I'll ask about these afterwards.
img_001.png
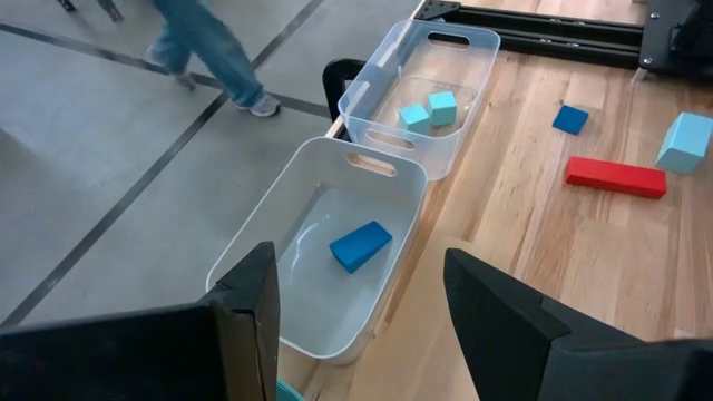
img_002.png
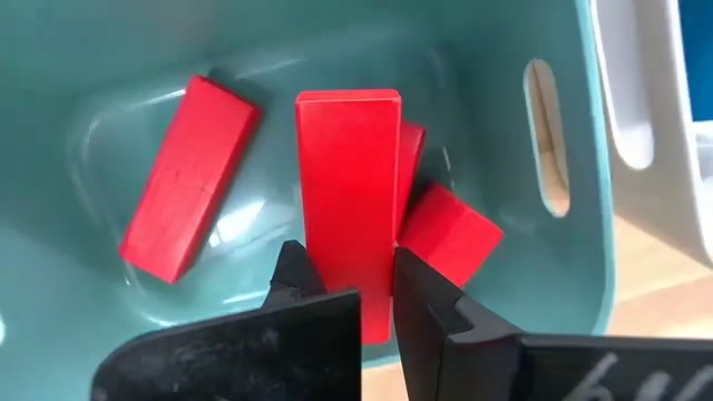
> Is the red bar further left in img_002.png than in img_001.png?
yes
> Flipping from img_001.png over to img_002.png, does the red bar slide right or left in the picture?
left
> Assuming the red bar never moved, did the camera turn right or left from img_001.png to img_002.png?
right
